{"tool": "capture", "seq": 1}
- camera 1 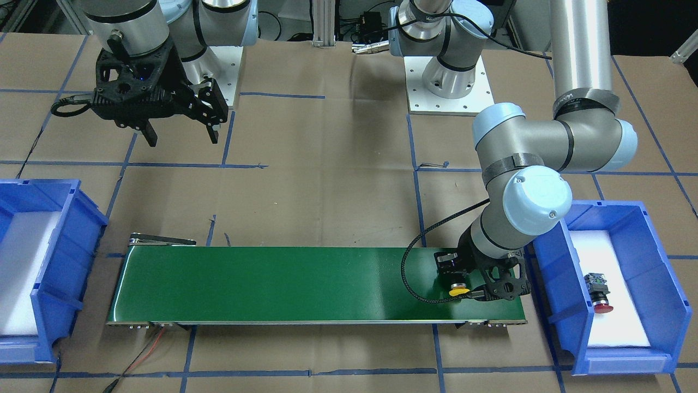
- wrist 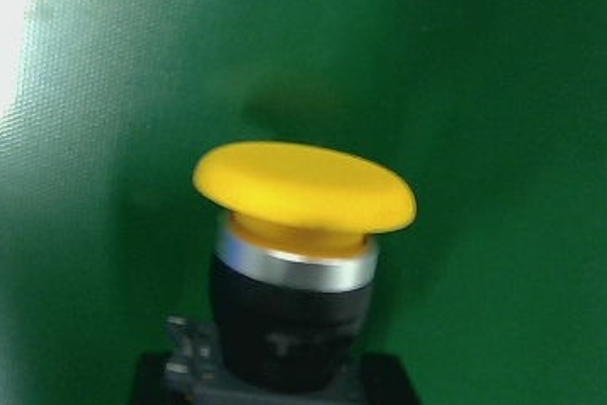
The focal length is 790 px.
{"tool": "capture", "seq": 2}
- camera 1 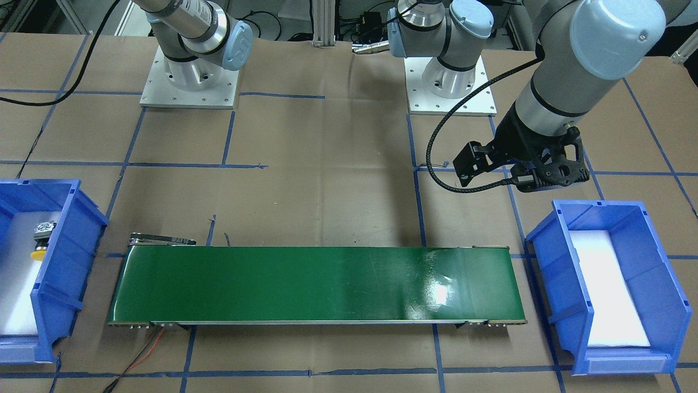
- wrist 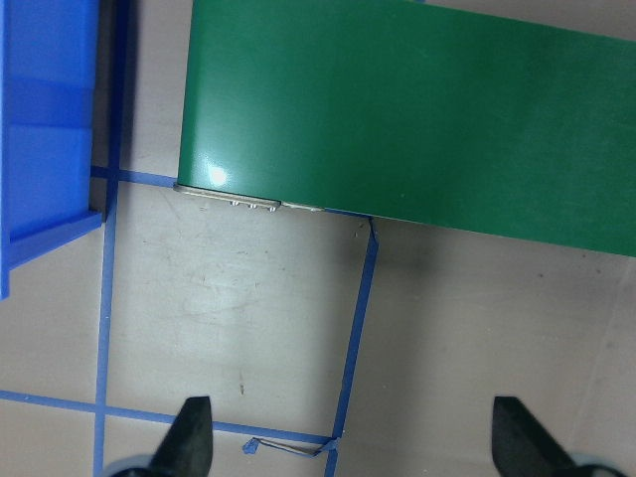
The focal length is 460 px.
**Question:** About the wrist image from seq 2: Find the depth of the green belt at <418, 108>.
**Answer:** approximately 0.328 m

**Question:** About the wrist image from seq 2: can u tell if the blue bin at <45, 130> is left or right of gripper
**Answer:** left

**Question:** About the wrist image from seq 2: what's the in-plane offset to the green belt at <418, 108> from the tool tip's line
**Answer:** 0.057 m to the right and 0.133 m up

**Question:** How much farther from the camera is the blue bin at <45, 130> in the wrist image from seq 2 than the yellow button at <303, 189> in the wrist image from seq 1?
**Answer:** 0.184 m

